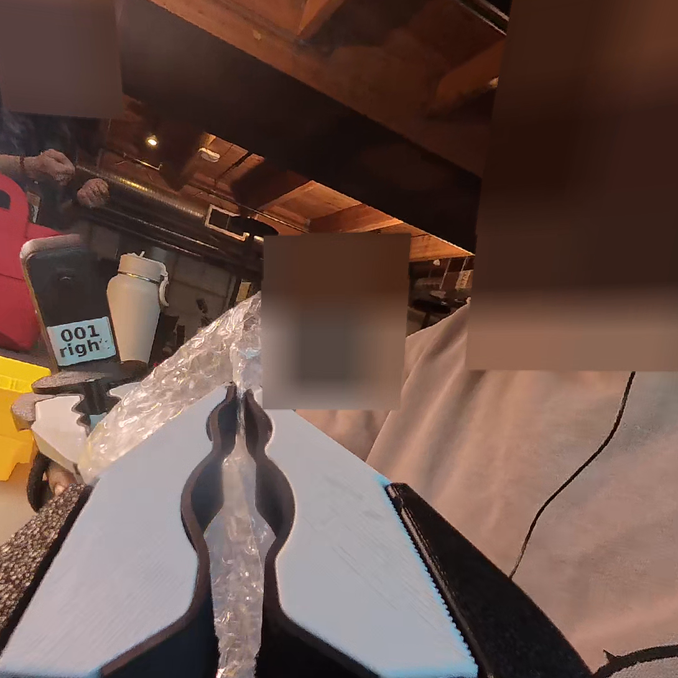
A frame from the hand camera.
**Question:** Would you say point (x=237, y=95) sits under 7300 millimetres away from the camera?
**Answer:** yes

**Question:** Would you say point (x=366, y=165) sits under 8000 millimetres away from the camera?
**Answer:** yes

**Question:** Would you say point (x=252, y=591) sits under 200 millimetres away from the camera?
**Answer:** yes

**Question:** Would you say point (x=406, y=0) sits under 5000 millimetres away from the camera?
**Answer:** yes

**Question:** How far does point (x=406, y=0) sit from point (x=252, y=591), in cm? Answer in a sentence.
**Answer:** Measured in 3D, the distance from point (x=252, y=591) to point (x=406, y=0) is 441.1 centimetres.

